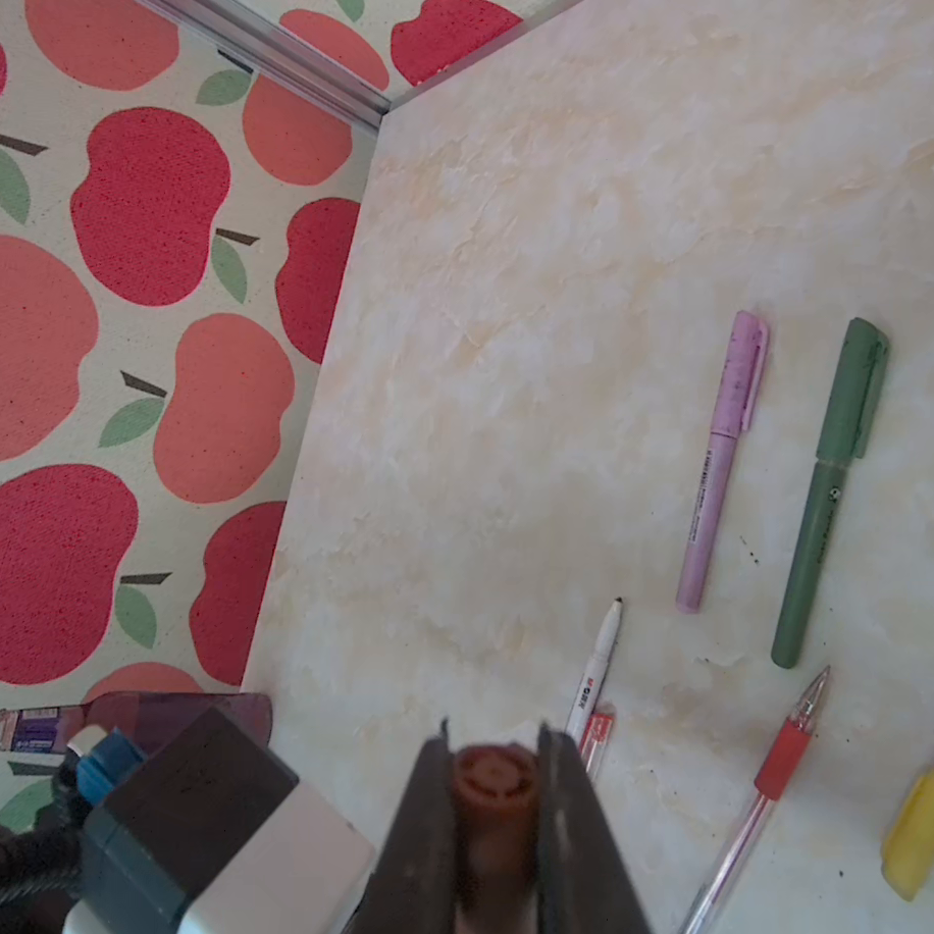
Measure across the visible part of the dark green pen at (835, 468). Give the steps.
Real size ≈ 13.8 cm
Opposite edges: (786, 668), (872, 324)
Size in pixels = √((872 - 786)² + (668 - 324)²) = 355 px
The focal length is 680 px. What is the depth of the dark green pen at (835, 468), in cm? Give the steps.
Depth = focal length × real size / size in pixels = 680 × 13.8 / 355 = 26.4 cm
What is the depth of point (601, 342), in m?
0.419
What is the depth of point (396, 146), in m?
0.722
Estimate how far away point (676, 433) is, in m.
0.360
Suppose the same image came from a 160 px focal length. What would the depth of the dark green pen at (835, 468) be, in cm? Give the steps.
Depth = focal length × real size / size in pixels = 160 × 13.8 / 355 = 6.2 cm
